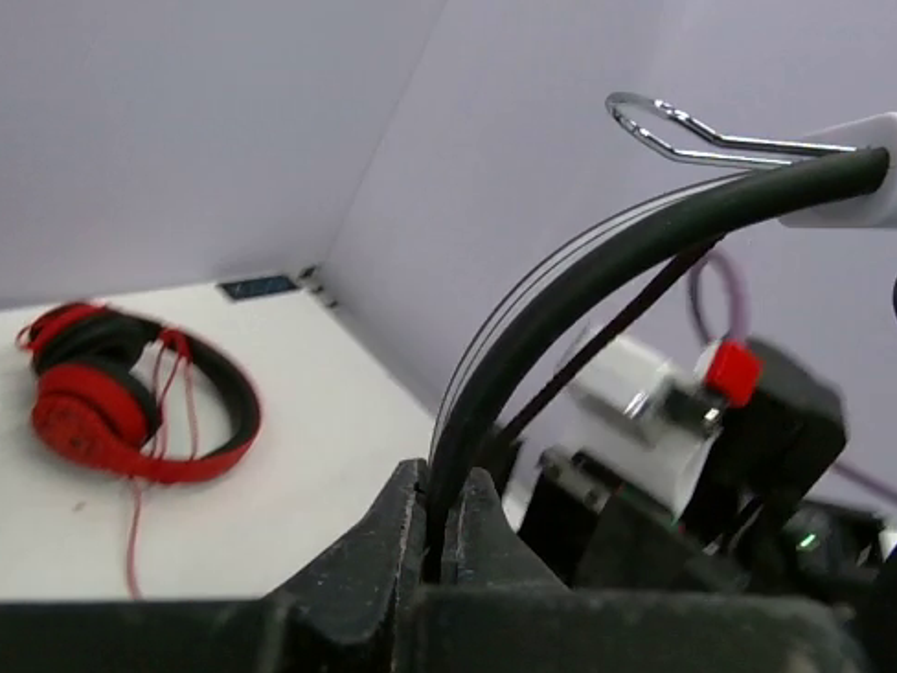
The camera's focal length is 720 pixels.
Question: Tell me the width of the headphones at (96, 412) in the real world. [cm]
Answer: Approximately 18 centimetres

